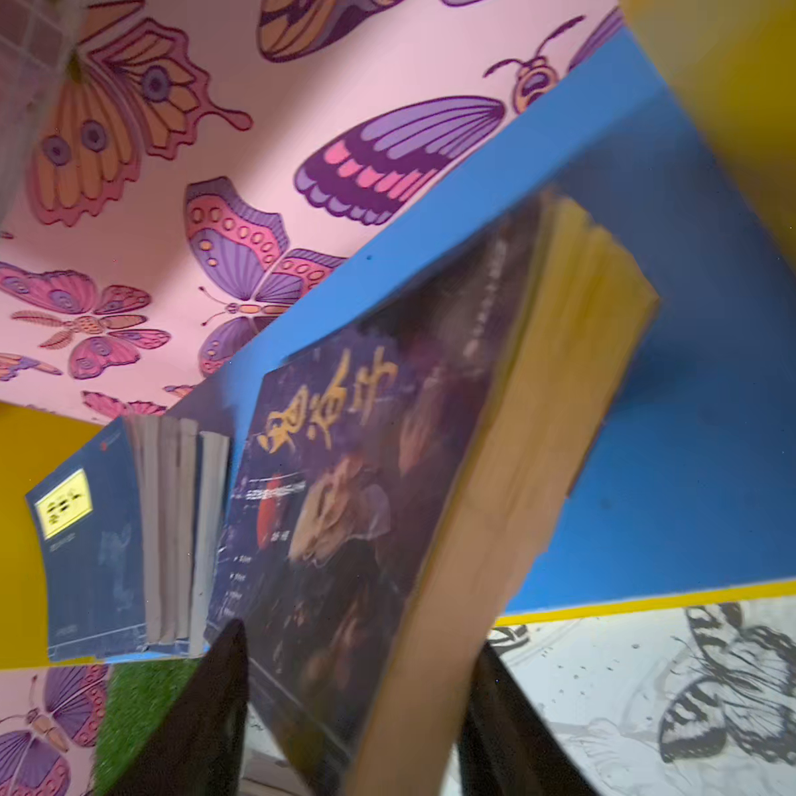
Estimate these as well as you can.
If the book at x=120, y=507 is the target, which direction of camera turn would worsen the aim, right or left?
right
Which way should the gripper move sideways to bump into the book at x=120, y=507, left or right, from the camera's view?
left
